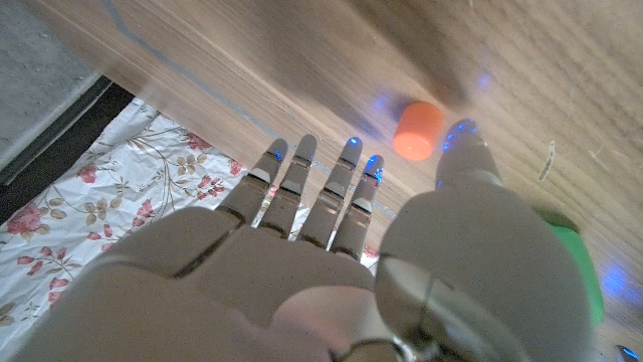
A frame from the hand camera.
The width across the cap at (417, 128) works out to 2.7 cm.
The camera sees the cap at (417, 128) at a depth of 14.0 cm.
